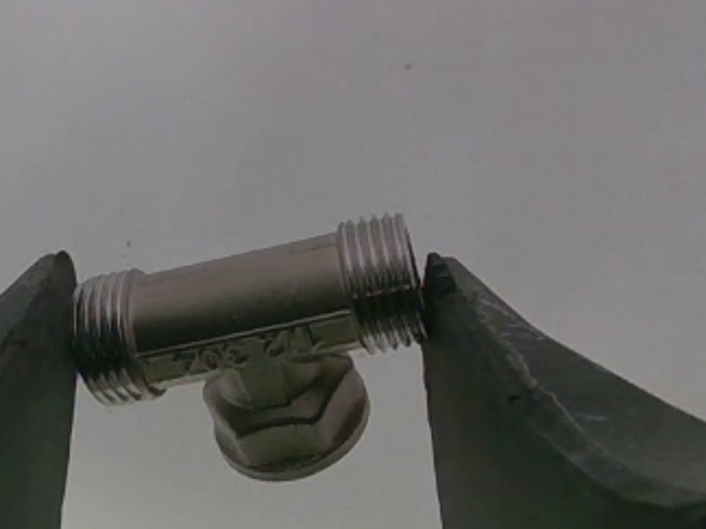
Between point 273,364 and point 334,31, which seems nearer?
point 273,364

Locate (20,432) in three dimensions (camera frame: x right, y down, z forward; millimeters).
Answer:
(-37, 19, 104)

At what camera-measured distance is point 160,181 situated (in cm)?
26.3

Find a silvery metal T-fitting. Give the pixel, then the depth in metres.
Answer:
[240,325], 0.135 metres

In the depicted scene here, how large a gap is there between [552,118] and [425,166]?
0.037 m

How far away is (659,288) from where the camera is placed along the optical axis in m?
0.251

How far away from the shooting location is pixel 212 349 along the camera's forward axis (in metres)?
0.136

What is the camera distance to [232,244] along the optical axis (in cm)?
25.8

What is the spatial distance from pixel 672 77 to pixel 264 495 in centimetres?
15.7

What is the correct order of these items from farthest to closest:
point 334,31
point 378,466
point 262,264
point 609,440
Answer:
1. point 334,31
2. point 378,466
3. point 262,264
4. point 609,440

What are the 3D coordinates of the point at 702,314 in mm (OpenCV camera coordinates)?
(88, 12, 249)

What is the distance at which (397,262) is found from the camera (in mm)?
137

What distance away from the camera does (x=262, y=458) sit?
0.155 metres

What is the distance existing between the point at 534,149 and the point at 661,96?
0.037 meters

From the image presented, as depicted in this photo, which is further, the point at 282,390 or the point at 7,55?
the point at 7,55

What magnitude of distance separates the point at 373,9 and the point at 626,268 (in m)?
0.101

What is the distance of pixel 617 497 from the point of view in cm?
6.8

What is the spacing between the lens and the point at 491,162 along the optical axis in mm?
259
